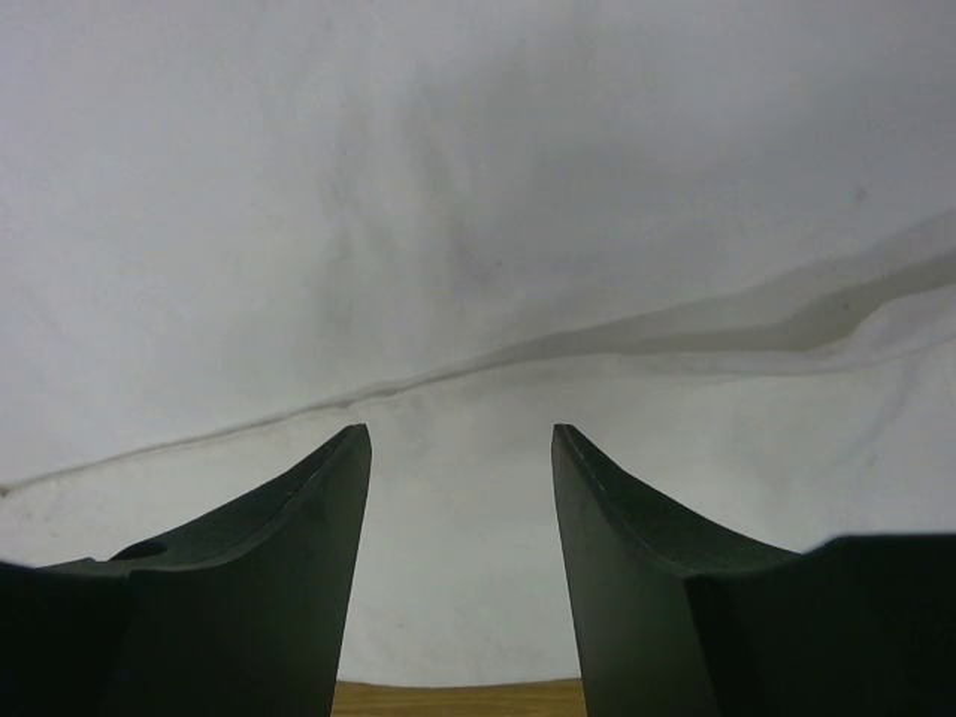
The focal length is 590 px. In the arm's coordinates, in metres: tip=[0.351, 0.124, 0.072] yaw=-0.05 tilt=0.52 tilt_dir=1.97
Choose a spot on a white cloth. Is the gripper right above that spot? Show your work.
White cloth: at (463, 227)
Going straight down, the gripper lands at: (502, 357)
Gap right in the picture ≈ -0.012 m
Gap up in the picture ≈ 0.042 m
Picture right, in the arm's axes = (cos(yaw), sin(yaw)) = (cos(-0.05), sin(-0.05)) = (0.999, -0.050)
Picture up, in the arm's axes = (-sin(yaw), cos(yaw)) = (0.050, 0.999)
Move = gap right · picture right + gap up · picture up = -0.012 · (0.999, -0.050) + 0.042 · (0.050, 0.999) = (-0.010, 0.043) m
Target = tip + move = (0.351, 0.124) + (-0.010, 0.043) = (0.341, 0.167) m
Distance to move = √((-0.010)² + 0.043²) = 0.044 m
Lined up (within 0.02 m)? 0.044 ≥ 0.02, so no
